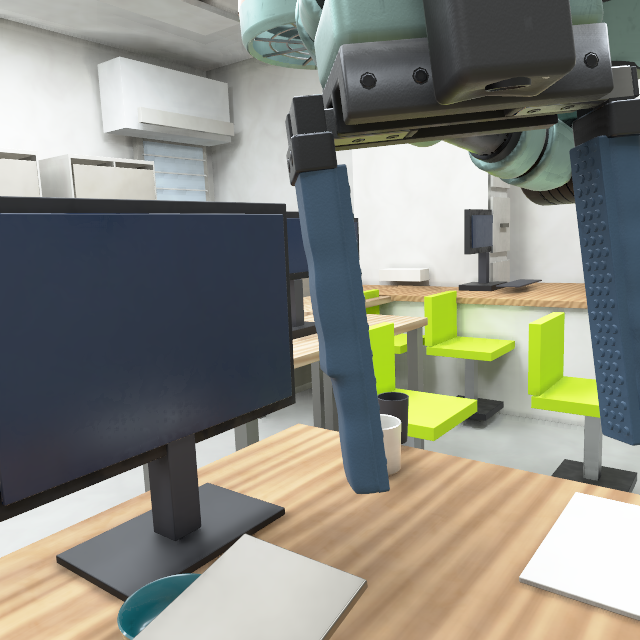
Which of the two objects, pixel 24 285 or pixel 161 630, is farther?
pixel 24 285

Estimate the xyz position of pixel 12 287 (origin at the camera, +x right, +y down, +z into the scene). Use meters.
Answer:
(-0.330, -0.035, 0.621)

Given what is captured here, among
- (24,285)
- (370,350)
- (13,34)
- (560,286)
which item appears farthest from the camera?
(13,34)

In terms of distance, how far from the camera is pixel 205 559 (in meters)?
0.783

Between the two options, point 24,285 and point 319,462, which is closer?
point 24,285

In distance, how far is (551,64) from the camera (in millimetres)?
145

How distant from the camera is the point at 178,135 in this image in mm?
5625

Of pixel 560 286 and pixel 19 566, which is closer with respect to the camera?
pixel 19 566

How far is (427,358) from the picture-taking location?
394.0cm

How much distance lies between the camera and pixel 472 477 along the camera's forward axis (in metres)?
1.024

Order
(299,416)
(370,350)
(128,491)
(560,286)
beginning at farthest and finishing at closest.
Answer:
(560,286), (299,416), (128,491), (370,350)

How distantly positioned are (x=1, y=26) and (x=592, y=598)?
5601 millimetres

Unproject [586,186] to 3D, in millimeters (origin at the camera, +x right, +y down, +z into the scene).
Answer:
(88, -44, 191)

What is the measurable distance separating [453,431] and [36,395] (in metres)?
3.015

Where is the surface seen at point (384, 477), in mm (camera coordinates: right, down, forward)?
(20, 48, 176)

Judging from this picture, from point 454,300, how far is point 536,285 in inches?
35.78

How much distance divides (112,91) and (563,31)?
18.805ft

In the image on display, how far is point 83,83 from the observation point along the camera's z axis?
17.194 ft

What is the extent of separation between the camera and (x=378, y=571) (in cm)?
75.2

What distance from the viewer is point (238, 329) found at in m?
0.898

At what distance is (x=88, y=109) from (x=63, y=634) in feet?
17.980

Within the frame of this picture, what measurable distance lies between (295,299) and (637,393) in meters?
2.404

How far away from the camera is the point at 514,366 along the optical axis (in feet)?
11.763
